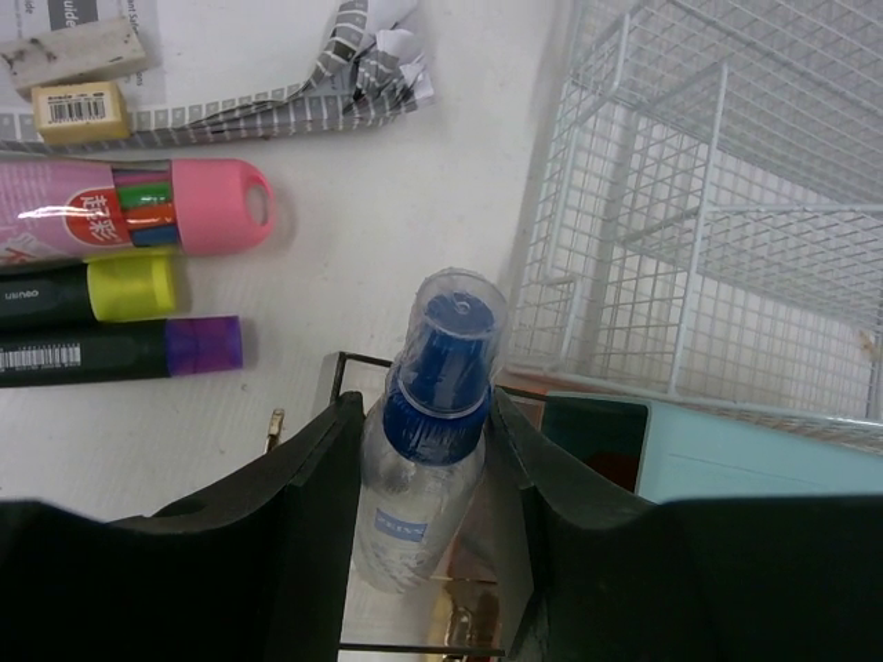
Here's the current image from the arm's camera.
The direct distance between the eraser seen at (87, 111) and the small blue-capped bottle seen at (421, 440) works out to 21.3 cm.
